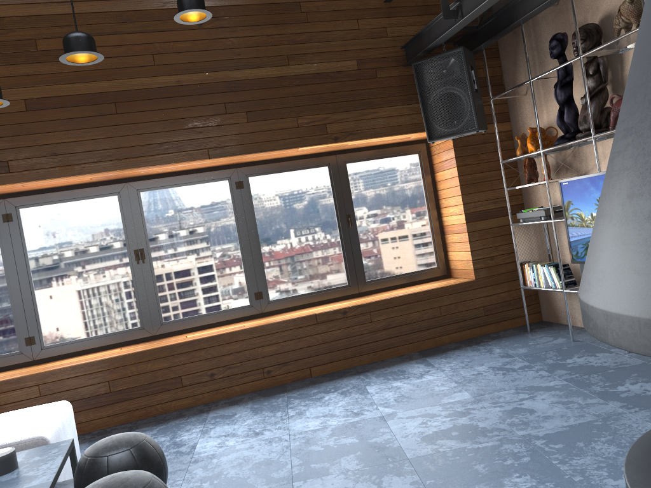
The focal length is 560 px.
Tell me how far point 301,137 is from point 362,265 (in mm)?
1402

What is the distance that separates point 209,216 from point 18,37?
200 cm

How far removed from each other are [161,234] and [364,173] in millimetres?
1999

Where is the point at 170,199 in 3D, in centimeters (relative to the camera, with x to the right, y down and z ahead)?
(-137, -38, 498)

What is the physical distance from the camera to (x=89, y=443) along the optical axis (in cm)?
404

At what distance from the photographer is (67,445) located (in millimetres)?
2668

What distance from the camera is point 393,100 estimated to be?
16.7 feet

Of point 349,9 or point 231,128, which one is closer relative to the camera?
point 231,128

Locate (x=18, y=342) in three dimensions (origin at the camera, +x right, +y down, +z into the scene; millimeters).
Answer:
(-2514, 818, 4612)

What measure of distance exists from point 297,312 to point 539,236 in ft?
7.62

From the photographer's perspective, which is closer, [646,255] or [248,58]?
[646,255]

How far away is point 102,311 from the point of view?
15.8 ft

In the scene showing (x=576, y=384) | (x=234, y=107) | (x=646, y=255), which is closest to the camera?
(x=646, y=255)

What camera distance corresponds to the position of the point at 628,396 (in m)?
3.22

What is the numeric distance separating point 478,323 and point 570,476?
2.87m

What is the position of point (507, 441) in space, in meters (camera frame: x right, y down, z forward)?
(0.93, 1.02, 2.90)

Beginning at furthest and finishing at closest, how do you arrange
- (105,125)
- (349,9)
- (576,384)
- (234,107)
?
(349,9)
(234,107)
(105,125)
(576,384)

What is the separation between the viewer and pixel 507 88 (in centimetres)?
539

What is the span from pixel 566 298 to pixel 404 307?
134 centimetres

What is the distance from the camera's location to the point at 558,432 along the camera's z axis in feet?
9.52

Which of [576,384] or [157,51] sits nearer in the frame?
[576,384]

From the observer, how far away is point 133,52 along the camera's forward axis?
447cm

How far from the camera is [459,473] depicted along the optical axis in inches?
104
